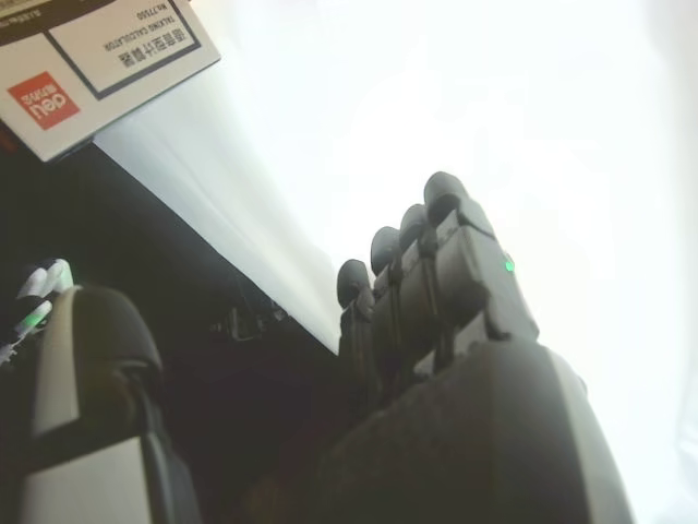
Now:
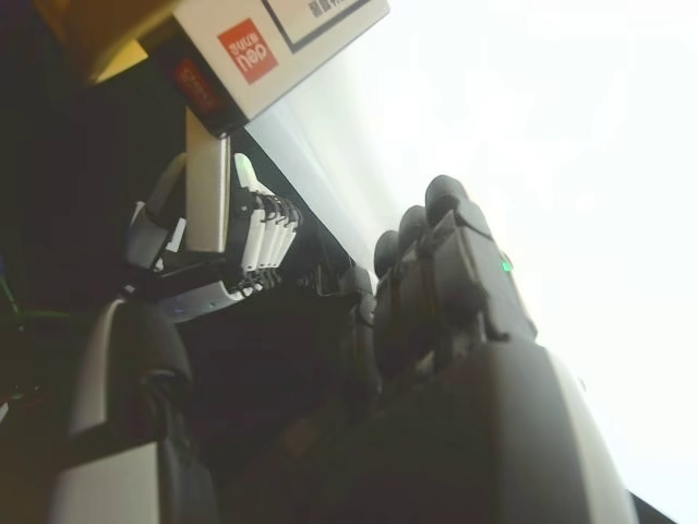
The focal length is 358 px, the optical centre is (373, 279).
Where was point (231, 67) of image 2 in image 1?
[23, 115]
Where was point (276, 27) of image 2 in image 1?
[78, 78]
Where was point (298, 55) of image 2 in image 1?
[105, 101]
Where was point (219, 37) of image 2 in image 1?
[10, 90]
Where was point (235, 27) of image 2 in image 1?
[28, 81]
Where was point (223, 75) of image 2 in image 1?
[13, 124]
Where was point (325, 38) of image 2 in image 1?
[140, 85]
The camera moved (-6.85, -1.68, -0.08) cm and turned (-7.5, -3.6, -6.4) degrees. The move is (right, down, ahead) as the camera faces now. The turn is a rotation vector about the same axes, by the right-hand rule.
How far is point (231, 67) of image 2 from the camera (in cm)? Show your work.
In image 1: (23, 115)
Lens distortion: too large to triangulate
Depth ≈ 14.0 cm
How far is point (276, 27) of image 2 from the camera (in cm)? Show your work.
In image 1: (78, 78)
Lens distortion: small
Corrected for the turn = (78, 78) rotated by (7.5, 3.6, 6.4) degrees = (117, -10)
Disparity in x = 117 - 276 = -159 px
Pixels from centre = 117 - 373 = -256 px
Depth = (focal length * move right - pixels from centre * move ahead) / disparity = (358 * (-6.85) - (-256) * (-0.08)) / (-159) = (-2452.3 - 20.48) / (-159) = -2472.78 / (-159) = 15.6 cm
